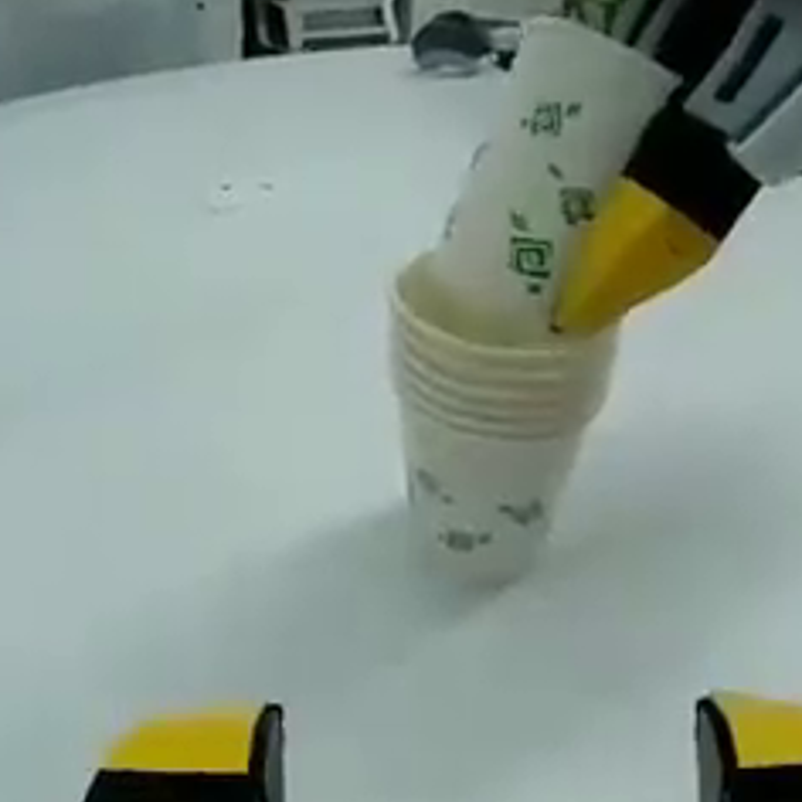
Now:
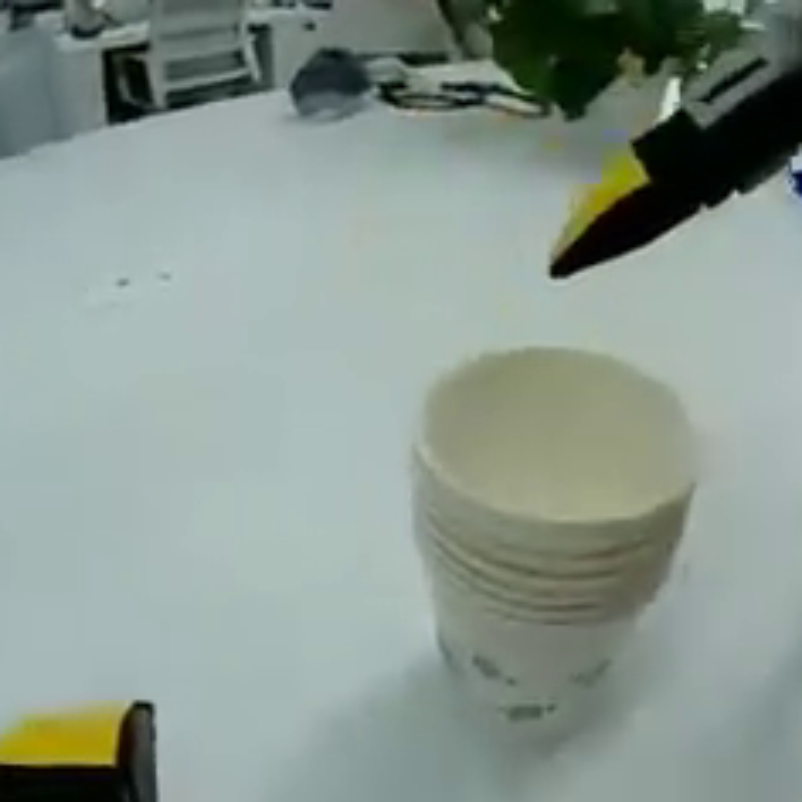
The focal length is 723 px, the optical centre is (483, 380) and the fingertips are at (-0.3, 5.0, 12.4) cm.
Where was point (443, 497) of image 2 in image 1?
[423, 346]
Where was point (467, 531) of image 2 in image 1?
[441, 374]
